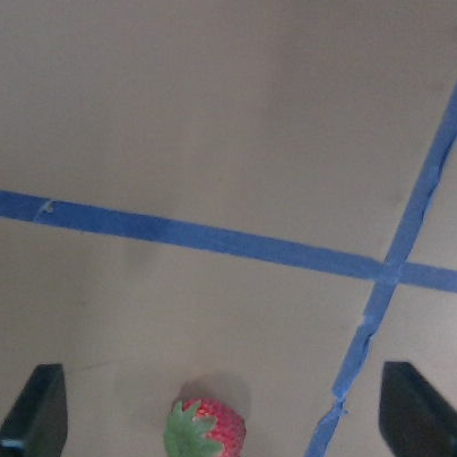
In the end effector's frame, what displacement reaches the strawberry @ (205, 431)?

left 0.4 centimeters, down 3.8 centimeters and forward 3.6 centimeters

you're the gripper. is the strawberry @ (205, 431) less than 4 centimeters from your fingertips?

nope

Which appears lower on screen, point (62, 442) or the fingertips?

point (62, 442)

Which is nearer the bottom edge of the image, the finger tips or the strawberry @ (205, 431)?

the strawberry @ (205, 431)

